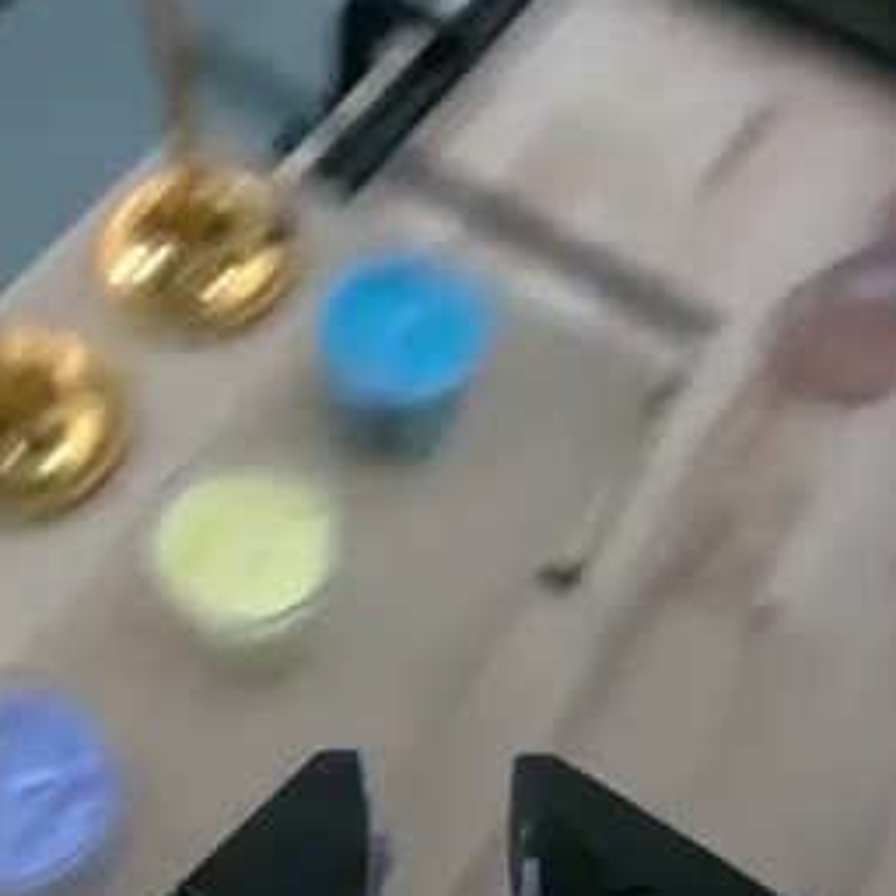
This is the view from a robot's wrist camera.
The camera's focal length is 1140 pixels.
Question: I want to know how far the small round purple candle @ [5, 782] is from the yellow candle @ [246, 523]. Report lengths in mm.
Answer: 90 millimeters

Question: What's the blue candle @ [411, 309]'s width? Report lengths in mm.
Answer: 47 millimeters

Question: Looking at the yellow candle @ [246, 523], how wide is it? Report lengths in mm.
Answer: 47 millimeters

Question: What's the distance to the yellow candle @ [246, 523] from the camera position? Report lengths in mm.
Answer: 302 millimeters

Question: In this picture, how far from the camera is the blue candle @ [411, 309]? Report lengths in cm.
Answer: 33.2 centimeters

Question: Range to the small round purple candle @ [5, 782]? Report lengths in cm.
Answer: 27.0 centimeters

